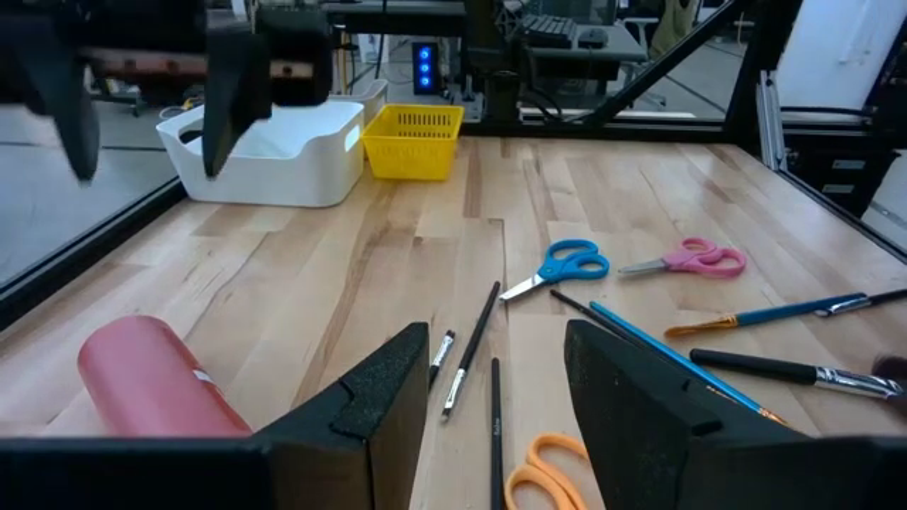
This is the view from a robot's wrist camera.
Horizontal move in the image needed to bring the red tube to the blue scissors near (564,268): right.
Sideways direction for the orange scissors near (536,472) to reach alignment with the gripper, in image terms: left.
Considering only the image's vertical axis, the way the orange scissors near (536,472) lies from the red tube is down.
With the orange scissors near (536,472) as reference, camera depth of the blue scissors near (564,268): farther.
